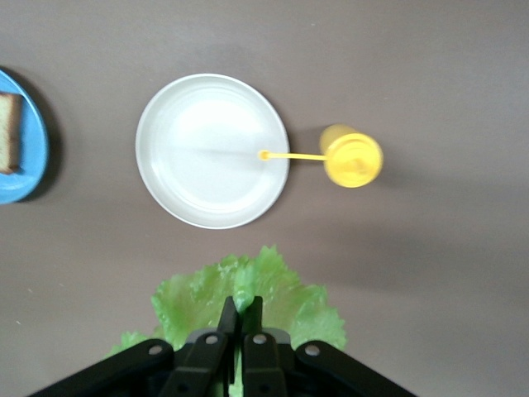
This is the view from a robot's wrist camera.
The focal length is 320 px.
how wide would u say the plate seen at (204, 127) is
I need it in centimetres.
Probably around 20.0 centimetres.

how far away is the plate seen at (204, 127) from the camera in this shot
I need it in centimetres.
About 41.9 centimetres from the camera.

